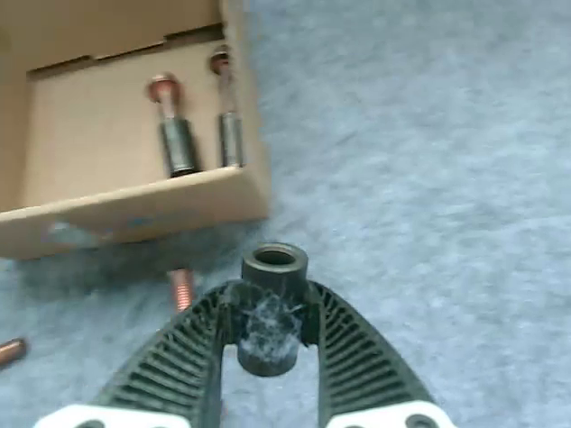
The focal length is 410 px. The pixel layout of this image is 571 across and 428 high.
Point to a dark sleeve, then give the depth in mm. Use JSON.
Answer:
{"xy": [270, 308], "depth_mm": 109}

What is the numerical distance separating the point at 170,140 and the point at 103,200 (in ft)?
0.192

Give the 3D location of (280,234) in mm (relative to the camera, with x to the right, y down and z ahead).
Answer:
(-2, 11, 207)

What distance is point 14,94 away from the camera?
0.259m

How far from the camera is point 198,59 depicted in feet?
0.842

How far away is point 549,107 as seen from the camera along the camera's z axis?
20.0cm

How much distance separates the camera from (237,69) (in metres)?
0.193

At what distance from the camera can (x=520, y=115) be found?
202 mm

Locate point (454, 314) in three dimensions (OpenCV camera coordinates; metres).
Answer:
(0.074, 0.044, 0.177)

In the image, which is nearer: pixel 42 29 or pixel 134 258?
pixel 134 258

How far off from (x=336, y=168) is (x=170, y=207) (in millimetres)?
85

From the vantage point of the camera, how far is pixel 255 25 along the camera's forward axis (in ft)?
0.849

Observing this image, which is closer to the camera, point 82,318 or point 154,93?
point 82,318

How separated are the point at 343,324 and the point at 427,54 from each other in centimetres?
18.1

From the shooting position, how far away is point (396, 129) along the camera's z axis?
0.214 meters

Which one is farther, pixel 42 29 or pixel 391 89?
pixel 42 29

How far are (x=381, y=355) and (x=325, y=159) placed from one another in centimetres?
13.8

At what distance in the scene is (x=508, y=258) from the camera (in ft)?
0.592
